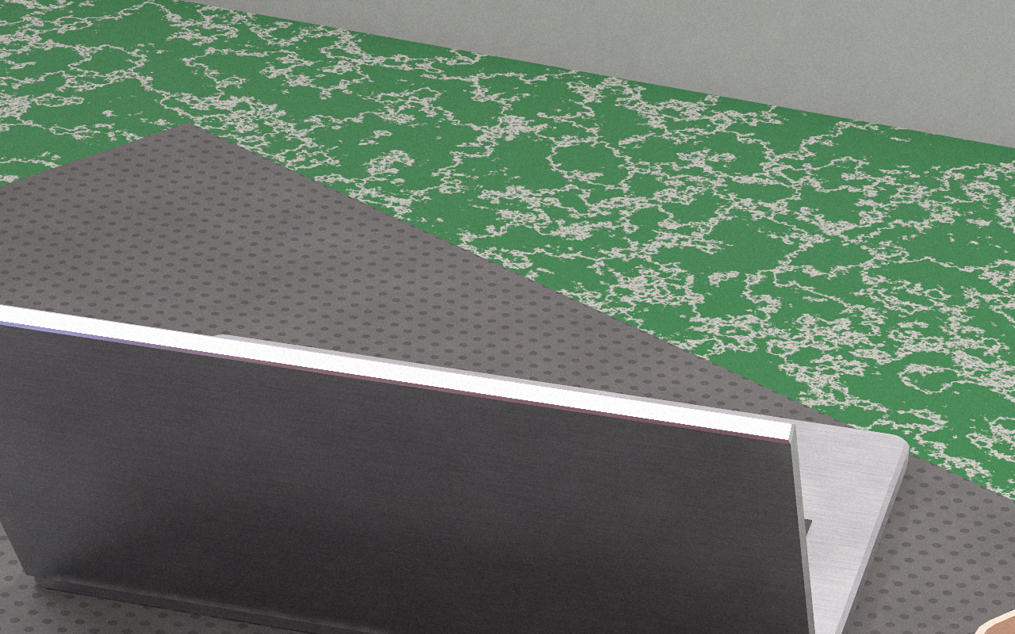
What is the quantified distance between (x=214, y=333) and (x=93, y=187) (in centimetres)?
17.2

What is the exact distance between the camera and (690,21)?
3.867 meters

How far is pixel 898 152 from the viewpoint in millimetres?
3763

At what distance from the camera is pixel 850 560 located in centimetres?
140.8

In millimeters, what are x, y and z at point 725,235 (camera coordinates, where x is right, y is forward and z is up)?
(220, 3562, 82)

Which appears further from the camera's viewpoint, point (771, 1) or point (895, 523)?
point (771, 1)

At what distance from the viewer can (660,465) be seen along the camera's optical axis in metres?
1.190

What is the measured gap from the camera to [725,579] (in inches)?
49.18

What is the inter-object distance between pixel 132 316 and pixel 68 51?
7.814ft

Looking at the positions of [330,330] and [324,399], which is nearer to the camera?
[324,399]

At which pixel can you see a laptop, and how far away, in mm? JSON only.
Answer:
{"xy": [418, 492], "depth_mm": 1250}

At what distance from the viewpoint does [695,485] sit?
119.6 centimetres

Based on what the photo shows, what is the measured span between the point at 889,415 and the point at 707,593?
77.97 inches

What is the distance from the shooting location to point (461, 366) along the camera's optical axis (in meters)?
1.577

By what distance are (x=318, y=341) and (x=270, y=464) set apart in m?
0.339

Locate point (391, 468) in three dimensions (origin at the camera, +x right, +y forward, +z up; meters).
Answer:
(-0.041, 1.240, -0.053)

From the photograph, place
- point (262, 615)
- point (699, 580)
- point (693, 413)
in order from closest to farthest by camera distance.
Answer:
point (693, 413)
point (699, 580)
point (262, 615)

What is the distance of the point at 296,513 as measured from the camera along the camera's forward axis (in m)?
1.287
